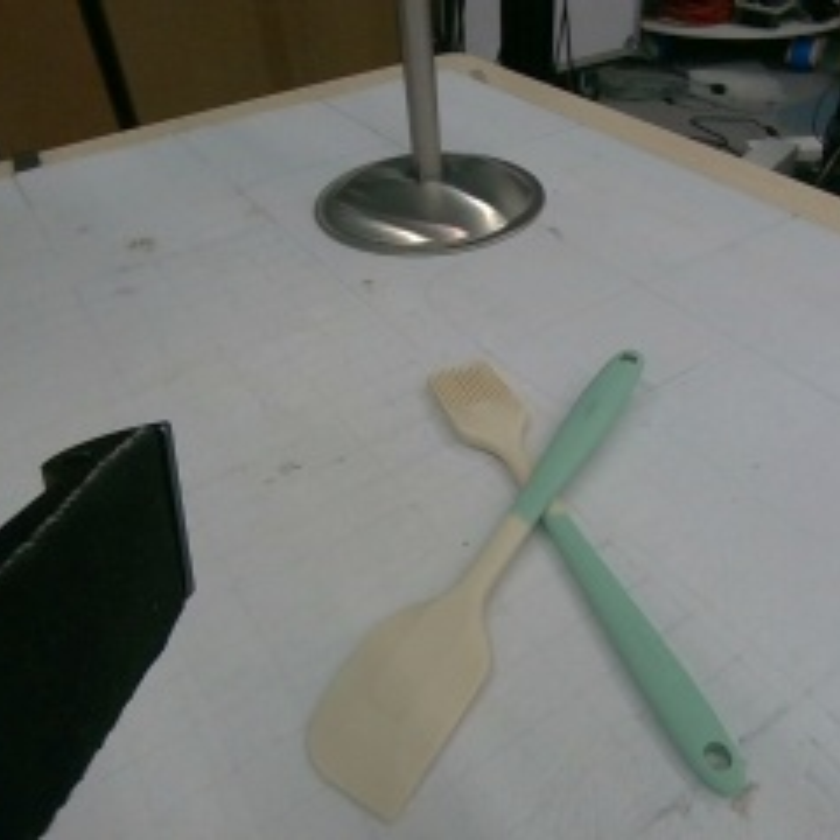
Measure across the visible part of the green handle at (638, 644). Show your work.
Real size ≈ 10.8 cm
Opposite edges: (549, 511), (738, 793)
Size in the image = sqrt((738 - 549)^2 + (793 - 511)^2) = 339 px
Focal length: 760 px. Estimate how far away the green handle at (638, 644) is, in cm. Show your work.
Distance = focal length * real size / size in the image = 760 * 10.8 / 339 = 24.2 cm
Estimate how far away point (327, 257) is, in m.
0.445
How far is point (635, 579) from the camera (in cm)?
26.1
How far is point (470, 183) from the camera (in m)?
0.495
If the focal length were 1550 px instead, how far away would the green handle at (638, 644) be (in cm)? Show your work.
Distance = focal length * real size / size in the image = 1550 * 10.8 / 339 = 49.4 cm
